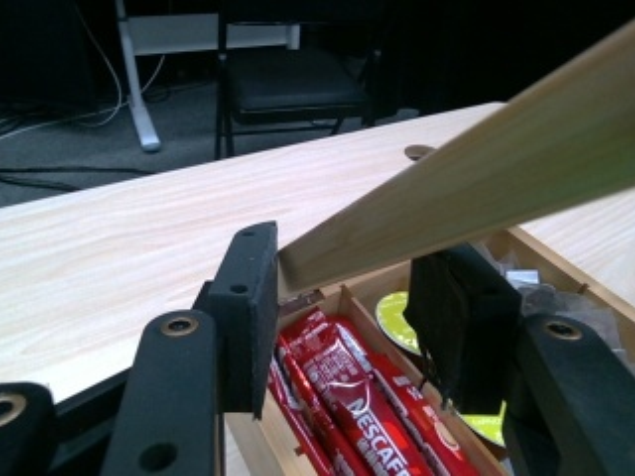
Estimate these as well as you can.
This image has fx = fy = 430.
Tell me which of the surface at [72, 131] and the surface at [64, 54] is more distant from the lens. The surface at [72, 131]
Is the surface at [344, 94] farther from the camera than the surface at [475, 310]? Reply YES or NO. YES
Could you work out the distance between the surface at [72, 131] and the surface at [213, 118]? 58 centimeters
Tell me if the surface at [8, 173] is nearer to the camera than 260 centimeters. Reply YES or NO. YES
what is distance of the surface at [253, 213] to the camera 42 centimeters
In the actual world, the surface at [64, 54] is how far from the surface at [253, 213]? 149 centimeters
Let me check the distance from the surface at [344, 94] to the surface at [475, 310]. 119 centimeters
How far off is the surface at [213, 118] from whoever took this picture? 195 centimeters
